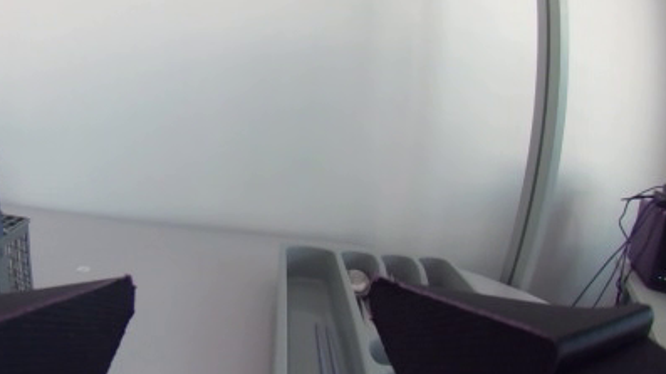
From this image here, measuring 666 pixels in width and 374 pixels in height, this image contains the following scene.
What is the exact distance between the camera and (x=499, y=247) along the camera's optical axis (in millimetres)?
966

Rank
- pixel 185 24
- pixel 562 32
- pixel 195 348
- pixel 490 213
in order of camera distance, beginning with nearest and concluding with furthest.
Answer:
pixel 195 348
pixel 562 32
pixel 185 24
pixel 490 213

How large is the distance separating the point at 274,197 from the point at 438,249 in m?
0.428

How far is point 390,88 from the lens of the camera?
0.816 meters

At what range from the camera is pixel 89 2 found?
63.1 cm

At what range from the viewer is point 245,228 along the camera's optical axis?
31.60 inches

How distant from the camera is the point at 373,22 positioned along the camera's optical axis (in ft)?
2.560

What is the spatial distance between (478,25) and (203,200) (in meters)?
0.771

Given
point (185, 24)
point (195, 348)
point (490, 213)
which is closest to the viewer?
point (195, 348)

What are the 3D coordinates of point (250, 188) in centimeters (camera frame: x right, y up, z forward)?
(-17.2, -0.4, 78.9)

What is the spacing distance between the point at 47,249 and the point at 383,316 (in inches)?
24.95

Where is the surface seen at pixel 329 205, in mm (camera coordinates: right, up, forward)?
(-7, -40, 835)

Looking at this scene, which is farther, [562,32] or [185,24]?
[185,24]

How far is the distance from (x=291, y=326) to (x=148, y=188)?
477 mm

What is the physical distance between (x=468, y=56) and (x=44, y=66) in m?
0.980

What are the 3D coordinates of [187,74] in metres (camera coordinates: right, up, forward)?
(-0.291, 0.233, 0.715)

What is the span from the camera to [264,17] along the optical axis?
72.8cm

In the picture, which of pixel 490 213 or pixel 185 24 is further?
pixel 490 213

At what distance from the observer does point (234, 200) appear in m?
0.786

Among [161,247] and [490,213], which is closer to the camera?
[161,247]

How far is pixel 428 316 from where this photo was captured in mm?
77

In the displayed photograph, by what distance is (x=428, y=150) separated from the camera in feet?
2.834

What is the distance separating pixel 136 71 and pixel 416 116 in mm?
616
